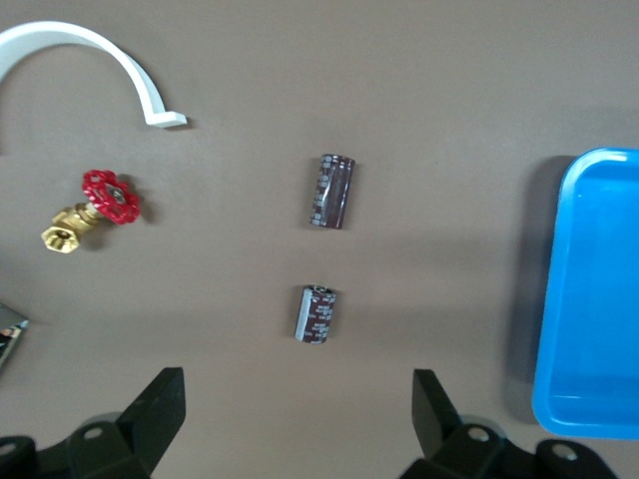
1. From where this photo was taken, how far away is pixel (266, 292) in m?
0.362
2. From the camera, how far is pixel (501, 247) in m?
0.365
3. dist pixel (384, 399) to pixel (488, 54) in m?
0.336
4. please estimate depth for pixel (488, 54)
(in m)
0.344
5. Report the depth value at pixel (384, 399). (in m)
0.378
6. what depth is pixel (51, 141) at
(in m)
0.339
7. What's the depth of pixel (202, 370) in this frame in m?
0.368
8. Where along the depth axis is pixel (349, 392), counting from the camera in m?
0.376
